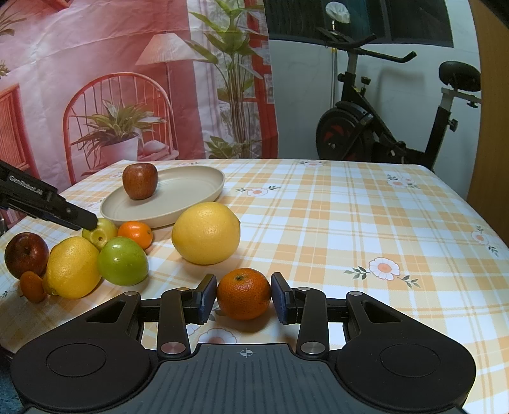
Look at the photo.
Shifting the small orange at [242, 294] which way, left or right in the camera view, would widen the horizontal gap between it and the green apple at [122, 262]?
Right
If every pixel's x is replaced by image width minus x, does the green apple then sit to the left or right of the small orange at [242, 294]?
Right
